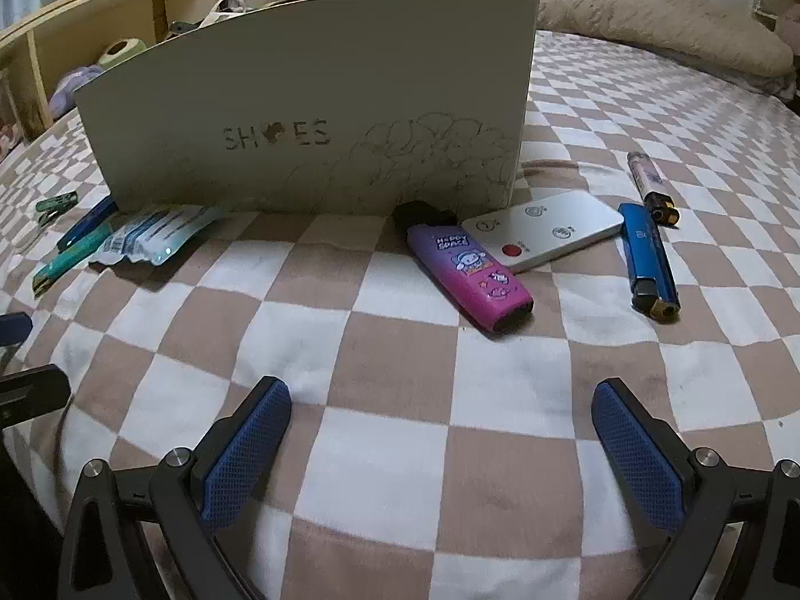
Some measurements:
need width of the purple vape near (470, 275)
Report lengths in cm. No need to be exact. 2 cm
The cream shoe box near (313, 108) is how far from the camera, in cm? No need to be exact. 14 cm
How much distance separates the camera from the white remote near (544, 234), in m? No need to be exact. 0.16 m
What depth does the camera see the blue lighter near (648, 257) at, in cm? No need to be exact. 14 cm
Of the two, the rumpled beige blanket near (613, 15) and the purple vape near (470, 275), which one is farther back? the rumpled beige blanket
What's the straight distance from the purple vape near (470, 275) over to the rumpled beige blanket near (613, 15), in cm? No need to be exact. 101 cm
